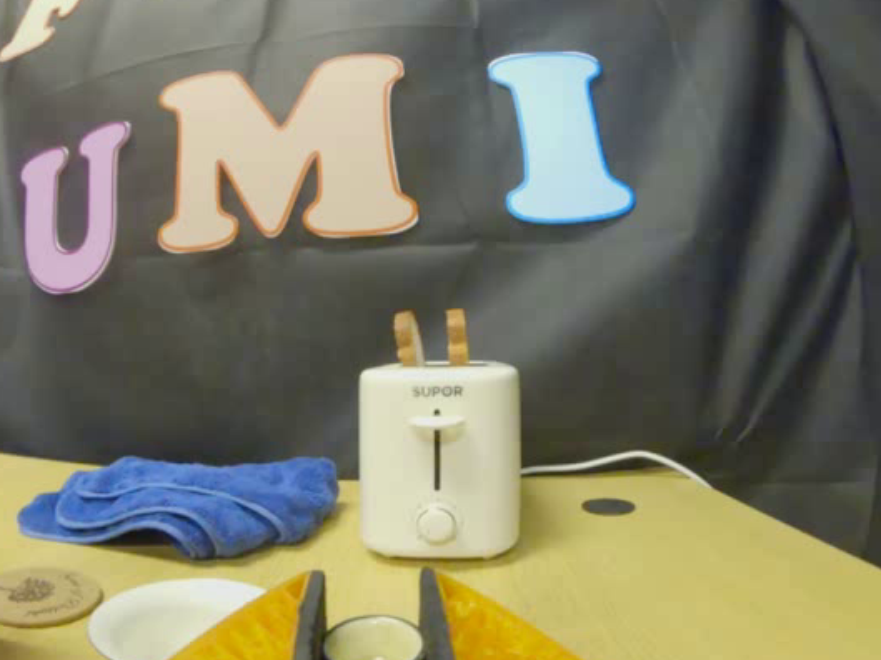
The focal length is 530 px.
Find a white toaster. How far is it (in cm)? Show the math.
Pixel: (438, 409)
Edge pixels: (360, 460), (518, 460)
Size in the image = 518 - 360 = 158 px
Actual size ≈ 13.2 cm
Depth = focal length × actual size / size in the image = 530 × 13.2 / 158 = 44.3 cm
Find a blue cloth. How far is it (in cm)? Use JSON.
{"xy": [223, 509], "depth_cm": 44.2}
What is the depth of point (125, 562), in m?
0.40
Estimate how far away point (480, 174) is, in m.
0.73
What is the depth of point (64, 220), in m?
0.85
